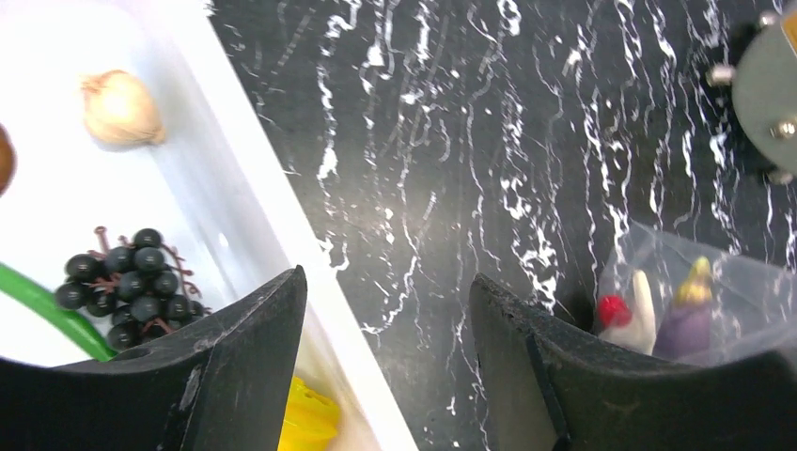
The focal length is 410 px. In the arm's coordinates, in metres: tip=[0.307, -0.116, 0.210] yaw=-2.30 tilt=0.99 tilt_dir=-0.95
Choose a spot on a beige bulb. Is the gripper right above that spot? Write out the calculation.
Beige bulb: pixel (120, 105)
Where the gripper would land: (314, 270)
Gap right in the image ≈ -0.135 m
Gap up in the image ≈ 0.110 m
Image right, in the arm's axes = (cos(yaw), sin(yaw)) = (cos(-2.30), sin(-2.30)) = (-0.666, -0.746)
Image up, in the arm's axes = (-sin(yaw), cos(yaw)) = (0.746, -0.666)
Move = gap right * image right + gap up * image up = -0.135 * (-0.666, -0.746) + 0.110 * (0.746, -0.666) = (0.172, 0.027) m
Target = tip + move = (0.307, -0.116) + (0.172, 0.027) = (0.479, -0.089) m
Distance to move = sqrt(0.172^2 + 0.027^2) = 0.174 m
Lined up (within 0.02 m)? 0.174 >= 0.02, so no
